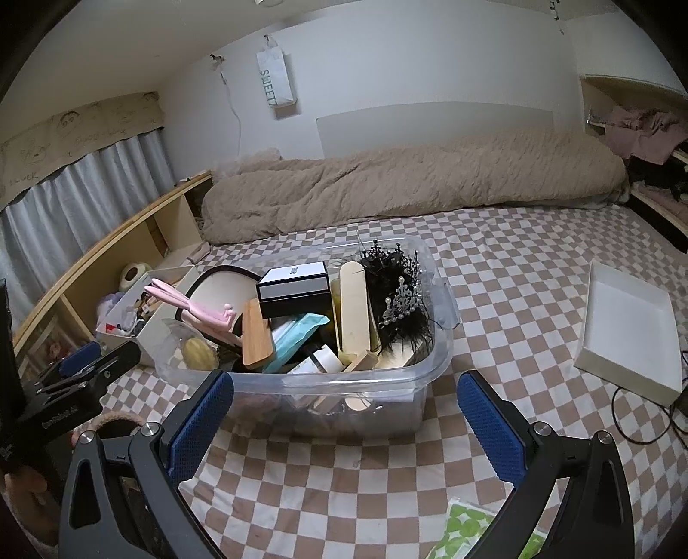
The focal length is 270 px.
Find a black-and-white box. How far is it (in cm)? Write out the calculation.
Pixel: (295, 286)
Endpoints: (257, 297), (329, 286)
Size in the image = sqrt((329 - 257)**2 + (297 - 286)**2) = 73 px
Physical size ~ 9.5 cm
Depth = focal length * physical size / size in the image = 270 * 9.5 / 73 = 35.1 cm
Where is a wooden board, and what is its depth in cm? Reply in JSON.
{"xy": [257, 338], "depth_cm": 33.0}
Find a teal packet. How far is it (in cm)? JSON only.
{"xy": [297, 338], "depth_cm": 32.5}
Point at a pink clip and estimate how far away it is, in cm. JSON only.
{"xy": [194, 308], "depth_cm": 30.9}
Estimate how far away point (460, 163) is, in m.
0.80
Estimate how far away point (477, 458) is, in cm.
28.2
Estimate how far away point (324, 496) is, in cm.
28.8
